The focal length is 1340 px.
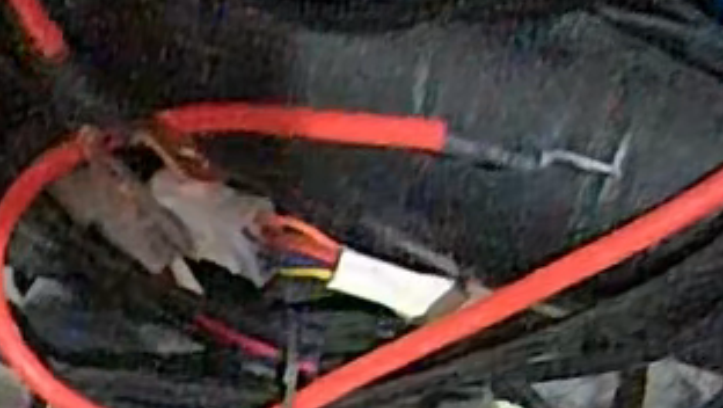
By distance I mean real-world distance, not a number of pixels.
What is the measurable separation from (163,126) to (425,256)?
62 mm

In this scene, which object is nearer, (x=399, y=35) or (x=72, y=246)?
(x=399, y=35)

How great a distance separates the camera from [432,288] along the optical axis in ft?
0.939

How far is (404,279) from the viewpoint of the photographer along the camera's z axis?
287 mm

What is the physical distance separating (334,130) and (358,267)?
1.65 inches

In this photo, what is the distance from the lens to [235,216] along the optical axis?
29.8 cm

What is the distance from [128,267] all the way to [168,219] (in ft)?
0.060

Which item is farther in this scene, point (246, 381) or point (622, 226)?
point (246, 381)

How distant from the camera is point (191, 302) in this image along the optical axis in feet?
1.026

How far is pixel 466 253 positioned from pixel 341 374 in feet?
0.123

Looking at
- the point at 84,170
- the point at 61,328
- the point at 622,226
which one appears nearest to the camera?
the point at 622,226

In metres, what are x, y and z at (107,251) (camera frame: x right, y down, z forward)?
(-0.059, 0.011, 0.311)

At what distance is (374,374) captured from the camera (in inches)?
11.17

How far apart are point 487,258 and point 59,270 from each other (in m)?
0.112

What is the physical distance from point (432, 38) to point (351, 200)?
3.8cm

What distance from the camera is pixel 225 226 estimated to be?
0.982 feet

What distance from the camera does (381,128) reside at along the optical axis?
0.252 meters

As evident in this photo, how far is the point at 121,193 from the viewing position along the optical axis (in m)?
0.304

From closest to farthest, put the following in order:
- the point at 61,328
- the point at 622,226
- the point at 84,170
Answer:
the point at 622,226
the point at 84,170
the point at 61,328

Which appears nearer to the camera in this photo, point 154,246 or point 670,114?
point 670,114

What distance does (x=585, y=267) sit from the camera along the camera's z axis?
0.261 m

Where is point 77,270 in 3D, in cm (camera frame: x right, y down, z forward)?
(-6.9, 1.6, 32.3)

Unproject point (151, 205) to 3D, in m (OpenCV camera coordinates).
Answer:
(-0.048, 0.000, 0.304)
